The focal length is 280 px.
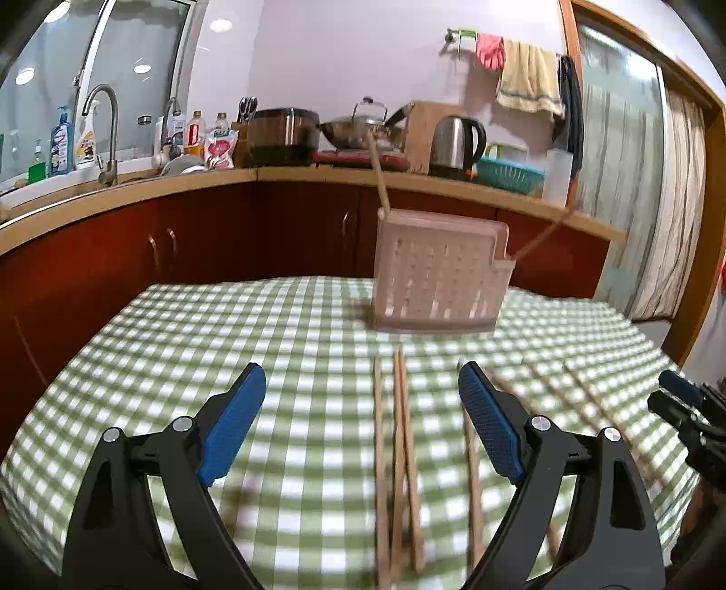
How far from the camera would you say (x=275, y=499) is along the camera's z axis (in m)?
0.146

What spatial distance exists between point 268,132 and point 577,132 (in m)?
1.216

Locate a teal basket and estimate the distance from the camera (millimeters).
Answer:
(510, 174), 809 millimeters

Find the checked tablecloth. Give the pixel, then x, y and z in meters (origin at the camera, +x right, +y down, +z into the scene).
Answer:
(282, 344), at (-0.095, 0.060, 0.314)

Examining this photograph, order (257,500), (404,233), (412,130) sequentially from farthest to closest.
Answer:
(412,130), (404,233), (257,500)

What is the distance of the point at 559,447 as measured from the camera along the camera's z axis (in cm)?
5.7

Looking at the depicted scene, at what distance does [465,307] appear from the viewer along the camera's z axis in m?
0.342

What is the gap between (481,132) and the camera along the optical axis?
0.701 meters

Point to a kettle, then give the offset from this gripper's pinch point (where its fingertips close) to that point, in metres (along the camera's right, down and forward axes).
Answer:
(456,140), offset (0.295, -0.519, 0.631)

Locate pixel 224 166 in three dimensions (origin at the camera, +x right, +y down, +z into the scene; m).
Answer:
(-0.539, -0.491, 0.912)

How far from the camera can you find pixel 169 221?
1.720 feet

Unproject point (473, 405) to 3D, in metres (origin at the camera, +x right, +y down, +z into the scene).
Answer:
(0.042, 0.043, 0.096)

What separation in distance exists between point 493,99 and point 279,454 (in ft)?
4.500

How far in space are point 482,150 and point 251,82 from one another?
136.0cm

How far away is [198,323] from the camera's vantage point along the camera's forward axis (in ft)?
1.083

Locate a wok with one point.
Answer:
(363, 129)

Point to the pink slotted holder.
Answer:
[438,277]

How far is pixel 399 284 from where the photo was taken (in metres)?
0.324

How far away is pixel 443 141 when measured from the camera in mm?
786

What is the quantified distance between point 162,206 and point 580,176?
178.9cm

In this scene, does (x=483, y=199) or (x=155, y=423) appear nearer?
(x=155, y=423)

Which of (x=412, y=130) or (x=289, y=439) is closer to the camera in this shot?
(x=289, y=439)
